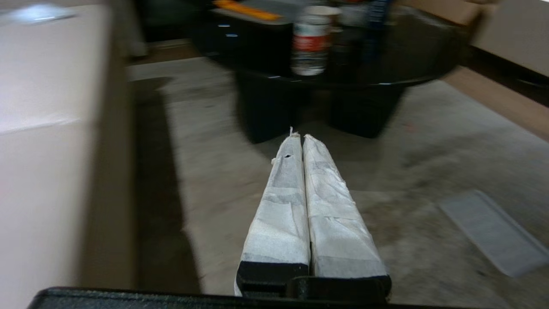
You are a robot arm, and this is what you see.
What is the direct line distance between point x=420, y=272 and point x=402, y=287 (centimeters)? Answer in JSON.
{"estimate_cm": 7.7}
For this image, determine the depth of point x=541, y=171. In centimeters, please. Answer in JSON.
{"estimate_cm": 106.7}
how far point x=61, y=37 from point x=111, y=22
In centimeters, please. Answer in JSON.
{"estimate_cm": 18.7}
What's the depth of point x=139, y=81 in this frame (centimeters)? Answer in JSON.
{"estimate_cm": 152.3}
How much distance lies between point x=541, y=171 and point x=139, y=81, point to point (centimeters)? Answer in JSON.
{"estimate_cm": 190.1}
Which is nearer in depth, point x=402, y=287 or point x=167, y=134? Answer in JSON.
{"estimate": "point x=402, y=287"}
